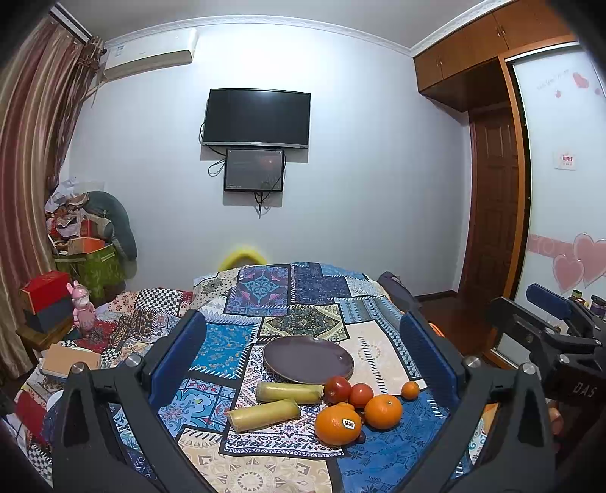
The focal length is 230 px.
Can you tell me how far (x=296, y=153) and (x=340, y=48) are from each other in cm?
109.2

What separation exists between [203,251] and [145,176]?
0.731 meters

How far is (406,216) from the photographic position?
1.865 metres

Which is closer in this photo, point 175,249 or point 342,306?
point 342,306

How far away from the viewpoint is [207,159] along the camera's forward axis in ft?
4.789

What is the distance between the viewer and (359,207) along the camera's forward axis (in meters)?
1.757

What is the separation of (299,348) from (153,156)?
5.395 feet

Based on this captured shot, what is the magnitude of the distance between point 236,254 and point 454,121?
247.1cm

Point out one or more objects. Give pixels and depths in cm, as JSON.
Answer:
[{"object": "patchwork cloth", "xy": [242, 341], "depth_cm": 54.0}, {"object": "big orange", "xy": [338, 424], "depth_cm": 24.2}, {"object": "black TV", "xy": [257, 117], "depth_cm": 140.7}, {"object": "small tangerine", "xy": [410, 390], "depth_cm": 33.6}]

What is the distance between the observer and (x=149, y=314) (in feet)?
2.747

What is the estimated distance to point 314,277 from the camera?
89.6 cm

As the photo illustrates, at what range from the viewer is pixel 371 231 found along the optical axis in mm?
1818

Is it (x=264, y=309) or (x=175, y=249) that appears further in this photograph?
(x=175, y=249)

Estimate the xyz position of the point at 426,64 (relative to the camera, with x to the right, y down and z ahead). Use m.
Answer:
(1.128, -1.664, 1.436)

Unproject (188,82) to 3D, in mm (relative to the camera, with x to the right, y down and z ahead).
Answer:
(-879, -1237, 1290)

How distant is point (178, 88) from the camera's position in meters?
1.285

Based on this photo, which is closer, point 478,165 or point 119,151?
point 119,151

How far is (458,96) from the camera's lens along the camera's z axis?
1503mm
